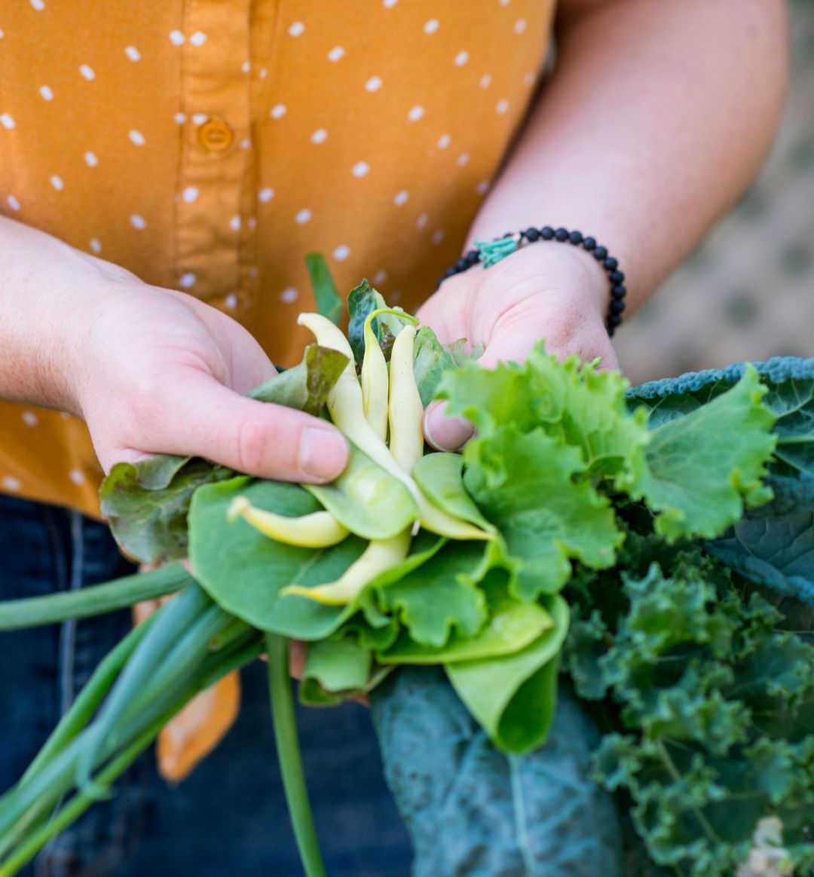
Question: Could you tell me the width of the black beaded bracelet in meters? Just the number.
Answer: 0.065

